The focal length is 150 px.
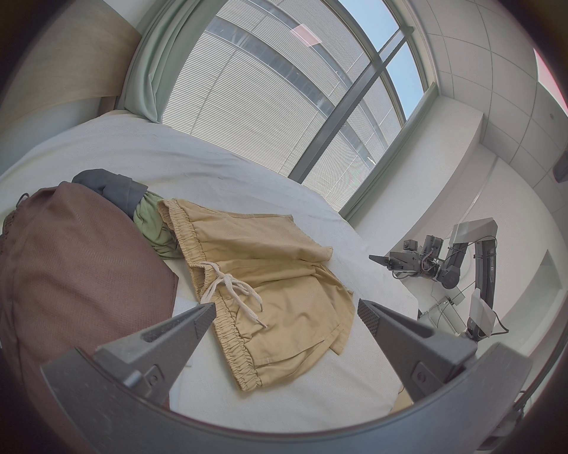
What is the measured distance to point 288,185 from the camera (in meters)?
1.156

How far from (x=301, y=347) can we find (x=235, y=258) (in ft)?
0.606

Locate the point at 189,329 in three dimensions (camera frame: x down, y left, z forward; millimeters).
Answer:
(50, 46, 59)

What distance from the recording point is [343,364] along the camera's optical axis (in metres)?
0.225

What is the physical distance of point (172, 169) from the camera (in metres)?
0.389

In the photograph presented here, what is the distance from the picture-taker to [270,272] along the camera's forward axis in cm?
29.5

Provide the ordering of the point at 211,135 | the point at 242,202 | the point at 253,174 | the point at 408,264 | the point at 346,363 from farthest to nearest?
the point at 211,135
the point at 253,174
the point at 242,202
the point at 408,264
the point at 346,363

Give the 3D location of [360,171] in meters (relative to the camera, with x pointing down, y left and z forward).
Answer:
(-0.770, -1.059, 1.904)

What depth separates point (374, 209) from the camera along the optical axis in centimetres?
197.0

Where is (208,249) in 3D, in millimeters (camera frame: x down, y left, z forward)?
(34, 117, 222)

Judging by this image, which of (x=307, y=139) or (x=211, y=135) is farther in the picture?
(x=307, y=139)

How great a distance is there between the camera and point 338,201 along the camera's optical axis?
209.1 centimetres

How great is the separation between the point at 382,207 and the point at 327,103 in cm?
149.8

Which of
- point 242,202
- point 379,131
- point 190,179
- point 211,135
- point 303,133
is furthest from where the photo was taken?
point 379,131

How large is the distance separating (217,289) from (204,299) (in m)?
0.037

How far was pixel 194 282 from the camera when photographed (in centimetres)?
19.6

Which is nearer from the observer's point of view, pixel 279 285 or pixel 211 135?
pixel 279 285

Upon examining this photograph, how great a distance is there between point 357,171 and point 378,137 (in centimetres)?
56.0

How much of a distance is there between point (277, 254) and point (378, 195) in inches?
85.82

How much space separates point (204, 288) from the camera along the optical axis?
0.188 meters

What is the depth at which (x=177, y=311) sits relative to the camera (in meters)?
0.156

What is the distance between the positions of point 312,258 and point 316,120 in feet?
4.721
